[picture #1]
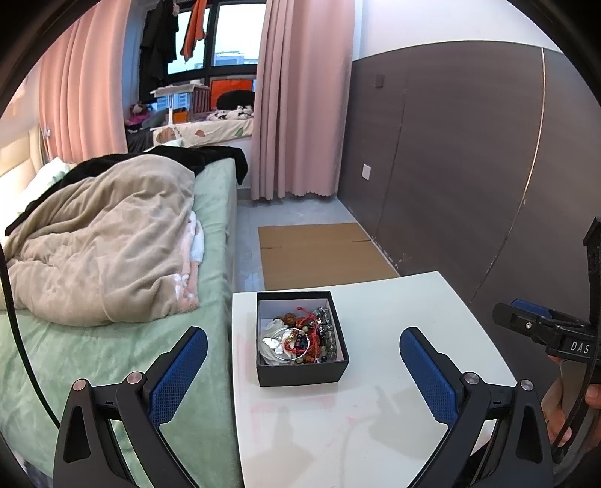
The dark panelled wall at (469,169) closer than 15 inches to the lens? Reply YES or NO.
NO
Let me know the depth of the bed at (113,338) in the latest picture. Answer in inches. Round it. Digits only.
10
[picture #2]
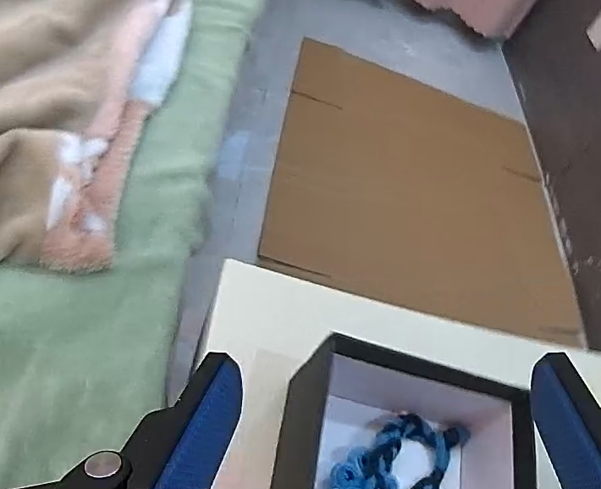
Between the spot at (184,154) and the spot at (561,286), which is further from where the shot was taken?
spot at (561,286)
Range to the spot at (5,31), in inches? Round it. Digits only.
10
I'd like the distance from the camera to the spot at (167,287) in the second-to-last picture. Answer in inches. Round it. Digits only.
13
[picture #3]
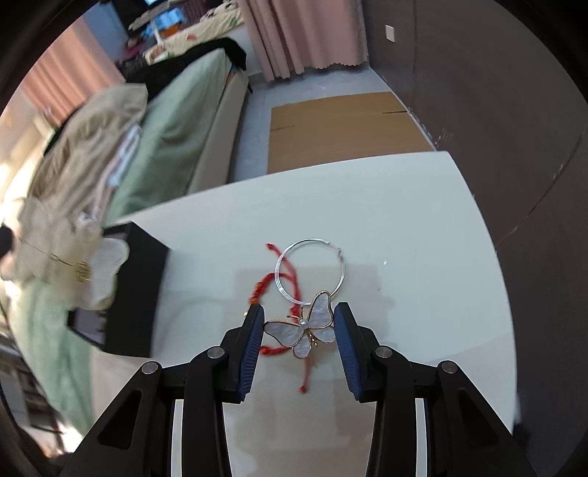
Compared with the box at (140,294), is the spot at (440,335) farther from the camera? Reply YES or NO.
NO
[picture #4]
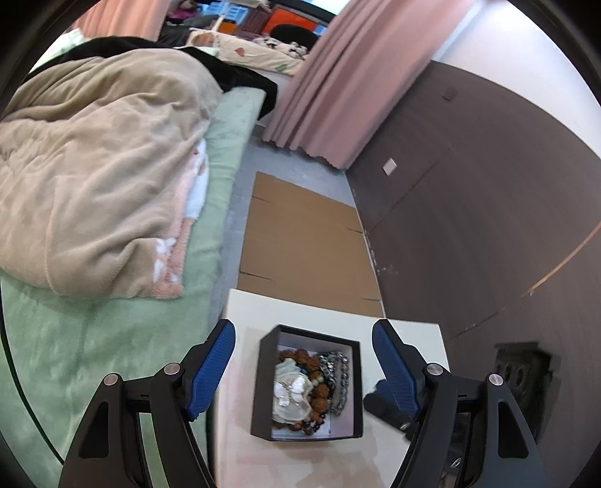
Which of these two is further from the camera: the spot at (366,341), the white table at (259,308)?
spot at (366,341)
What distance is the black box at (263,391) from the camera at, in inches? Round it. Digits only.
8
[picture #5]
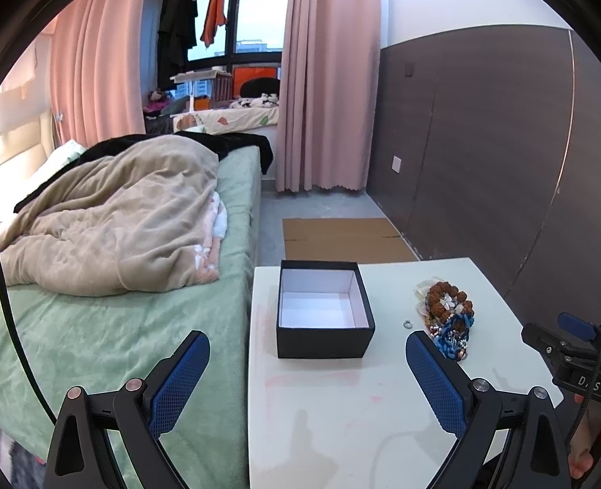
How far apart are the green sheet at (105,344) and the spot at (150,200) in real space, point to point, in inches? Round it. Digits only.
13
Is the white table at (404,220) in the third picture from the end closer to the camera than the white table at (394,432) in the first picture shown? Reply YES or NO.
YES
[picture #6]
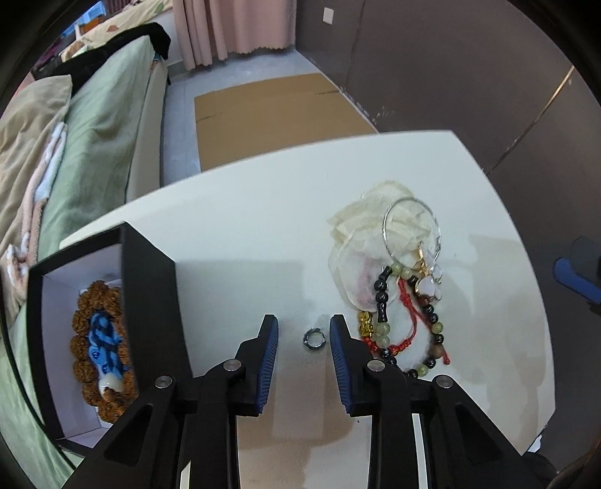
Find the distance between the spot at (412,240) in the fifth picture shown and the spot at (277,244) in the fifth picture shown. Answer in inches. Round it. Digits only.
29
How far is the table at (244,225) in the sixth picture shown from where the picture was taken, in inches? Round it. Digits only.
6
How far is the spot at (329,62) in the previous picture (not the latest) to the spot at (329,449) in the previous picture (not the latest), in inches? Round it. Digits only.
68
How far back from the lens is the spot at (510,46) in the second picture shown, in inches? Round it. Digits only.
60
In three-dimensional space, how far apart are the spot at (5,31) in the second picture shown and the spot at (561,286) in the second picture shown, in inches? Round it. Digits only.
42
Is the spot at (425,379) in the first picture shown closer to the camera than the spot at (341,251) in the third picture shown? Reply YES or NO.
YES
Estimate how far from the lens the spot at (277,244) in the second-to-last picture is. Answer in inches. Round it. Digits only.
49
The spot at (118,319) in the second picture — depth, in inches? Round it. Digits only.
10
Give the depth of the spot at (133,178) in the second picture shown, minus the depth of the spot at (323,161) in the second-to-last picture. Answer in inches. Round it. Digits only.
-53
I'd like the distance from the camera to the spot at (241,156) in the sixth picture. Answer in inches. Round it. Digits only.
28
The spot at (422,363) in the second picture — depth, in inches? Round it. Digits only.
9
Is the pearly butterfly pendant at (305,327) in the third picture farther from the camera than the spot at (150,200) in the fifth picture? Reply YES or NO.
NO
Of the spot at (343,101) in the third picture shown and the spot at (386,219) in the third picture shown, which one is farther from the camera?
spot at (343,101) in the third picture shown
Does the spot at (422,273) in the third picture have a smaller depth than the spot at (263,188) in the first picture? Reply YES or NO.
YES
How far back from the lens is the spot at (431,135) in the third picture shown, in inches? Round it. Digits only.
27
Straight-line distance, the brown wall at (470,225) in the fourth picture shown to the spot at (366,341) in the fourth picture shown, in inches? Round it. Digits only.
28
